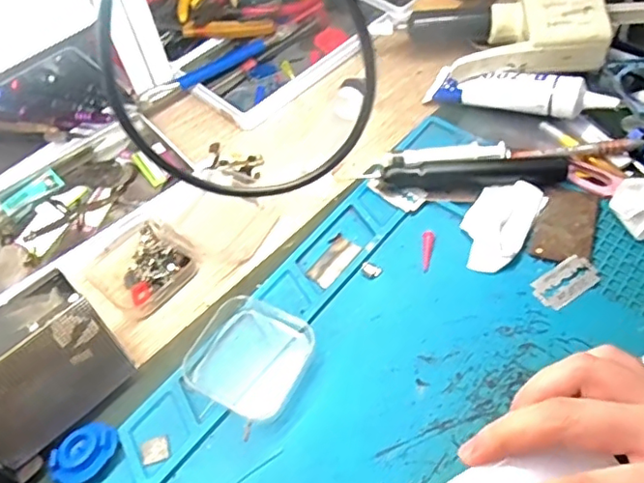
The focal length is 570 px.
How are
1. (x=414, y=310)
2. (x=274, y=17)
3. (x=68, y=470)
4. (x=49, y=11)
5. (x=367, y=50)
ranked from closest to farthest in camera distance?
(x=367, y=50), (x=68, y=470), (x=414, y=310), (x=49, y=11), (x=274, y=17)

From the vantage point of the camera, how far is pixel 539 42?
434mm

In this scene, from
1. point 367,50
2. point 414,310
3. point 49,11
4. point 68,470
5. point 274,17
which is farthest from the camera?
point 274,17

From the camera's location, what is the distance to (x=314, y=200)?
407mm

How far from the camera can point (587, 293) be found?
0.350 metres

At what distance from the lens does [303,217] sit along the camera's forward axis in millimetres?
402

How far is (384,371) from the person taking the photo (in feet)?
1.090

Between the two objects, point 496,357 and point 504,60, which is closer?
point 496,357

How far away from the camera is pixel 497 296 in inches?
13.98

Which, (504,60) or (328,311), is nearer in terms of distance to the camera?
(328,311)

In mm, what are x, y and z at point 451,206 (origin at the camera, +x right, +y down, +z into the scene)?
(88, -24, 393)

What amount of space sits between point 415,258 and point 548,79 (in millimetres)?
174

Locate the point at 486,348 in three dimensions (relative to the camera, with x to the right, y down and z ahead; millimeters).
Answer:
(96, 62, 336)

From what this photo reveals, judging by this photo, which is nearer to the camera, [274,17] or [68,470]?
[68,470]

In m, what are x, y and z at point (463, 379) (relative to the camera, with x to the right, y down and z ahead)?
(0.080, 0.078, 0.326)

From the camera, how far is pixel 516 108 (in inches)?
17.01

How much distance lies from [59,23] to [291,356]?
291 millimetres

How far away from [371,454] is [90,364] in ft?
0.519

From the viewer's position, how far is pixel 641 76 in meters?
0.449

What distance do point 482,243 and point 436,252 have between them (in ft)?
0.096

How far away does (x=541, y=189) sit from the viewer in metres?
0.386

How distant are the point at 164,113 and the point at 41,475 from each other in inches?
11.28

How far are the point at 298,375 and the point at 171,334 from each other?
8.8 centimetres
